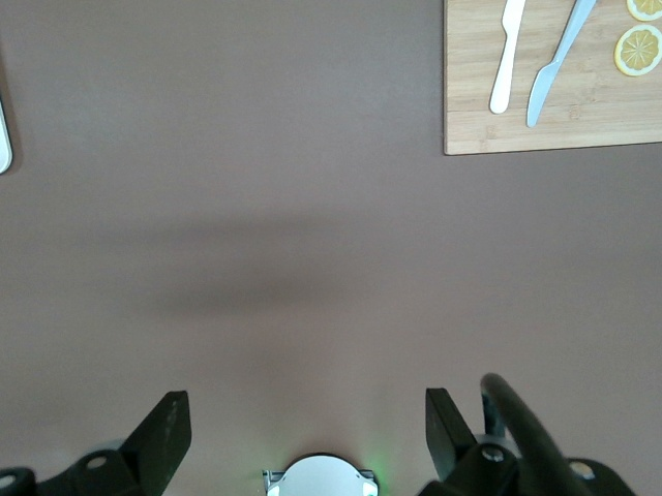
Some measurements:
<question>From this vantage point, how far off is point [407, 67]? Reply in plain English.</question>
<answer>About 20.5 inches.</answer>
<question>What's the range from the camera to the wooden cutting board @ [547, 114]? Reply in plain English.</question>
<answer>20.6 inches from the camera.</answer>
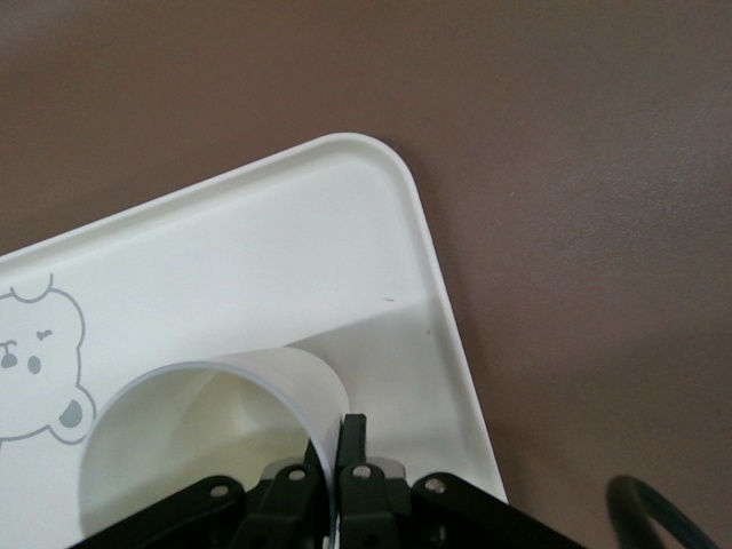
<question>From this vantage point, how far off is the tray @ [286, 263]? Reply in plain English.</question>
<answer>About 8.1 inches.</answer>
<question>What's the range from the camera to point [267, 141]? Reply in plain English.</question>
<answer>8.3 inches from the camera.</answer>
